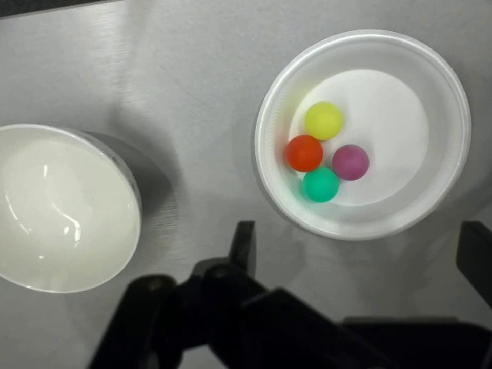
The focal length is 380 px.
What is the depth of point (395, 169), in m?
0.42
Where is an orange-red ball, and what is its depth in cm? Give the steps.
Location: (302, 152)
Endpoints: (290, 140), (317, 167)
Size in the image = sqrt((317 - 290)**2 + (167 - 140)**2) = 38 px
True size ~ 3.8 cm
Distance = focal length * true size / size in the image = 380 * 3.8 / 38 = 38.0 cm
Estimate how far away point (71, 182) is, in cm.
41.4
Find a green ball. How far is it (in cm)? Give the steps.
Location: (320, 182)
Endpoints: (305, 193), (337, 177)
Size in the image = sqrt((337 - 305)**2 + (193 - 177)**2) = 36 px
True size ~ 3.7 cm
Distance = focal length * true size / size in the image = 380 * 3.7 / 36 = 39.1 cm
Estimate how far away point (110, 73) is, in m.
0.39
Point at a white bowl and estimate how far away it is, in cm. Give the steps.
Location: (370, 70)
Endpoints: (299, 224), (425, 45)
Size in the image = sqrt((425 - 299)**2 + (224 - 45)**2) = 219 px
True size ~ 22.0 cm
Distance = focal length * true size / size in the image = 380 * 22.0 / 219 = 38.2 cm
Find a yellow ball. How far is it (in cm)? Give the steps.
Location: (323, 121)
Endpoints: (323, 101), (323, 140)
Size in the image = 140 - 101 = 39 px
True size ~ 3.9 cm
Distance = focal length * true size / size in the image = 380 * 3.9 / 39 = 38.0 cm
